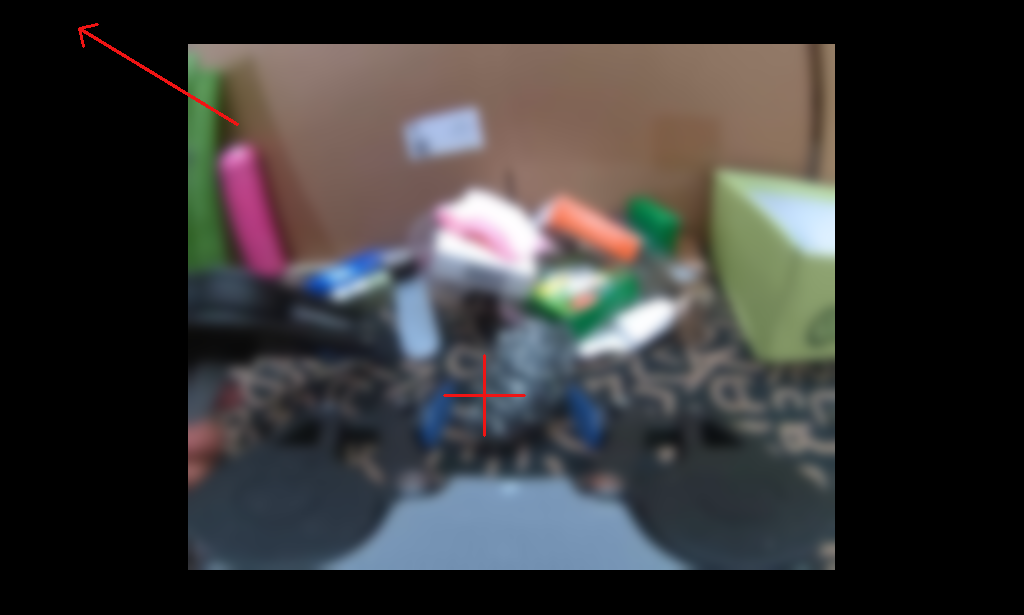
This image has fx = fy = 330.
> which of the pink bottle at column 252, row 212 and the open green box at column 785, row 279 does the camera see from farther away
That would be the pink bottle.
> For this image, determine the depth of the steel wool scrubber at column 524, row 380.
12.8 cm.
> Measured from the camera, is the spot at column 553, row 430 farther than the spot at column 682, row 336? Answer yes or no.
No.
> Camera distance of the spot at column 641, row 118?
About 23.4 cm.
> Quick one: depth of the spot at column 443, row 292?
About 26.8 cm from the camera.
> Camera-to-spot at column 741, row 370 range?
16.4 cm or so.
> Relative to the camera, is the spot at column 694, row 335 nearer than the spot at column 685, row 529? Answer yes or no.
No.
